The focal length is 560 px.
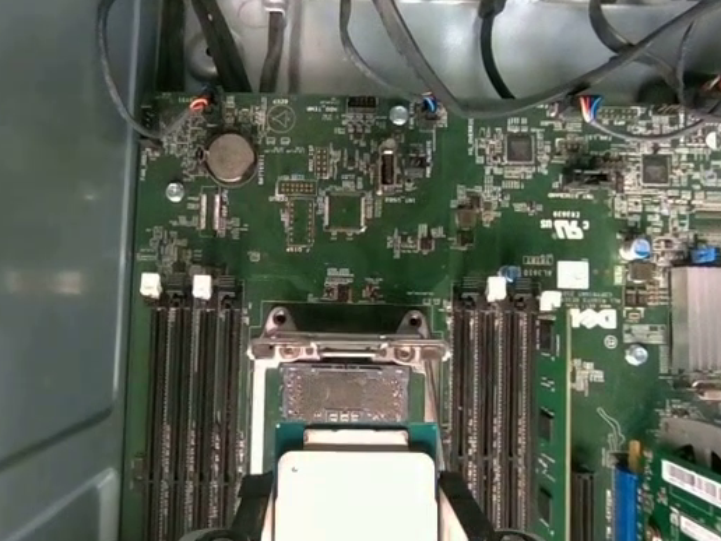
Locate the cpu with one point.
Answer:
(354, 519)

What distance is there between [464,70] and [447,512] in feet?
0.63

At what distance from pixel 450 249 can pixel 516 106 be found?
65mm

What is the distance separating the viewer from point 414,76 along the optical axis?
253 mm

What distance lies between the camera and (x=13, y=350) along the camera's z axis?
0.14 m

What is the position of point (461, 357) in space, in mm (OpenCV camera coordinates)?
(41, 35, 231)

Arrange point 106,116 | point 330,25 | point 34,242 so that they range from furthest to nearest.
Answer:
point 330,25, point 106,116, point 34,242

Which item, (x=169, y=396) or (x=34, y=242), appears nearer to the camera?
(x=34, y=242)

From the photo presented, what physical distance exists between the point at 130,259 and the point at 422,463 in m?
0.15

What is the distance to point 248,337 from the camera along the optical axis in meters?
0.23

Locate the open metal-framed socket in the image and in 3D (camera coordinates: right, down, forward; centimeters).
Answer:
(343, 393), at (-0.7, 5.0, 22.7)

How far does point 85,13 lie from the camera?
181mm

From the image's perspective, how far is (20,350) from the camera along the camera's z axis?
14.8 centimetres

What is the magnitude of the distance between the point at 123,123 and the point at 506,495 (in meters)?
0.22

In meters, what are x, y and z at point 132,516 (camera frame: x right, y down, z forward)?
(-0.094, 0.101, 0.221)

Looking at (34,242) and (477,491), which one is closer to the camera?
(34,242)

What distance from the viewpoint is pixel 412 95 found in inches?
8.16

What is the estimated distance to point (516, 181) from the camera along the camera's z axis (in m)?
0.24

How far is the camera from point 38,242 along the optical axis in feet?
0.51
